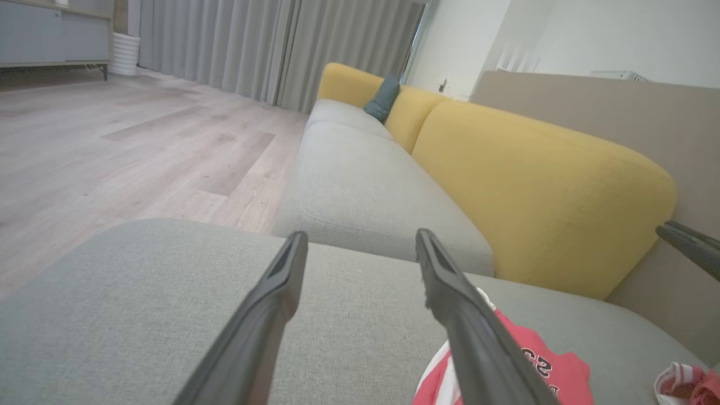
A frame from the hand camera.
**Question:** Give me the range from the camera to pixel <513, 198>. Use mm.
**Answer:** approx. 762 millimeters

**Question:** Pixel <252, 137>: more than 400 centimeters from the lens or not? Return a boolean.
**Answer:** false

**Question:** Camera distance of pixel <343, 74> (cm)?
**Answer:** approx. 260.0 centimeters

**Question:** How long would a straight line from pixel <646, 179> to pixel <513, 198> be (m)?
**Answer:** approx. 0.277 meters

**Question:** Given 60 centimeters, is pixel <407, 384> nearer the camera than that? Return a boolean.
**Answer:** true

